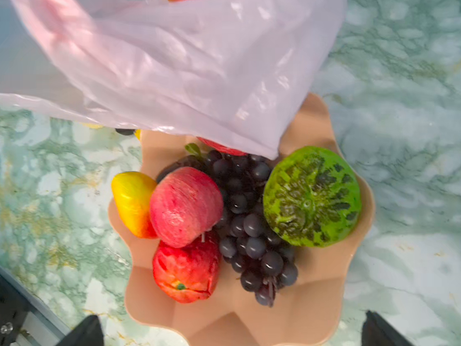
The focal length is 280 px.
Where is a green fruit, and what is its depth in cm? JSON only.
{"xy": [312, 191], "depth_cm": 20.1}
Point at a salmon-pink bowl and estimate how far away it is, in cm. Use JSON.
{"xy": [229, 328], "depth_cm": 25.7}
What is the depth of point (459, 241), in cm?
24.4
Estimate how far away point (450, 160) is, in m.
0.260
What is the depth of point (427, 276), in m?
0.246
